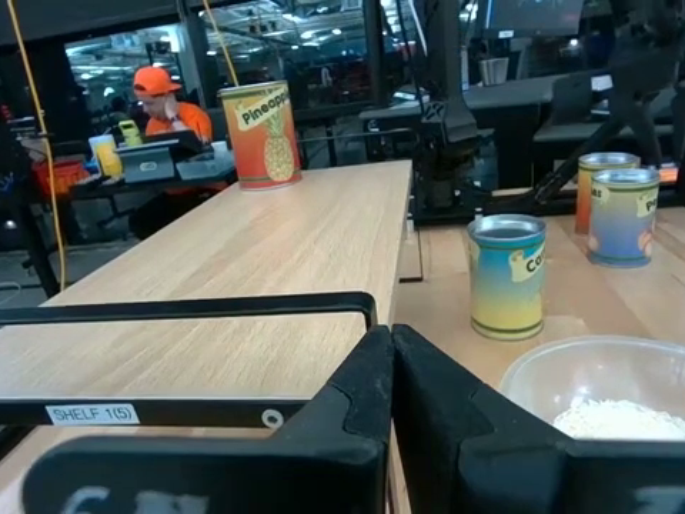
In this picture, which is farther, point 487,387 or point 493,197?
point 493,197

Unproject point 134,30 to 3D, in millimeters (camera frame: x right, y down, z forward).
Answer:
(-1465, -1595, 3249)

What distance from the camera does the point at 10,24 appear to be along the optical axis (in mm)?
3032

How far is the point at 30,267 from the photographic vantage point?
10.768 feet

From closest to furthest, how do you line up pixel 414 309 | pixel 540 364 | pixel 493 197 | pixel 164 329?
pixel 164 329 → pixel 540 364 → pixel 414 309 → pixel 493 197

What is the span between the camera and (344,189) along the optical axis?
42.2 centimetres

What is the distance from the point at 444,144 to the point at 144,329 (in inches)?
22.09

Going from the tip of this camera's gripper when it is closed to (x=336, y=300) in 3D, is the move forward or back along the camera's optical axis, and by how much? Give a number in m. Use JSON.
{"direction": "forward", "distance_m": 0.029}

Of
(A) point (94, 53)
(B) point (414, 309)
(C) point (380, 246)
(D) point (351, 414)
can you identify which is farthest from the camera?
(A) point (94, 53)

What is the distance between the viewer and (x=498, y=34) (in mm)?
951

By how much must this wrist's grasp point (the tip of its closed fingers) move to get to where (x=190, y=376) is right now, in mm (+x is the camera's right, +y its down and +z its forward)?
(-65, 23, 57)

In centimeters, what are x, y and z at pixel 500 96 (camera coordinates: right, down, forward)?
(39.6, -40.3, 115.9)

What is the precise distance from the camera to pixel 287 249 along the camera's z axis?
29.0cm

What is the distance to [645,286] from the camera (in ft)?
1.568

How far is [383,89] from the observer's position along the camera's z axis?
1.186 metres

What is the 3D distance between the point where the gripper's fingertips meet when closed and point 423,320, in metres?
0.379

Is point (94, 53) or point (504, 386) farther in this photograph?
point (94, 53)

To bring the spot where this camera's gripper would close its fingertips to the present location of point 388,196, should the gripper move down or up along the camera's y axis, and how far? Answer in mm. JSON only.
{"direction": "up", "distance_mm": 69}

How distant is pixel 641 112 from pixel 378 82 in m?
0.799

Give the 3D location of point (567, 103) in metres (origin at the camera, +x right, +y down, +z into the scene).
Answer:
(0.244, -0.166, 0.499)

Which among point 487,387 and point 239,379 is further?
point 239,379

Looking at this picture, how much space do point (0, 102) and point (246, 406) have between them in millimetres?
2204

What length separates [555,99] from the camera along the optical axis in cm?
50.7

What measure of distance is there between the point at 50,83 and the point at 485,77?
3.238 m

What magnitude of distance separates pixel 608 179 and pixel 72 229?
3.835m

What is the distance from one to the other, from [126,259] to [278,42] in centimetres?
340.4

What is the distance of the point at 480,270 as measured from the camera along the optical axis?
41.5 cm
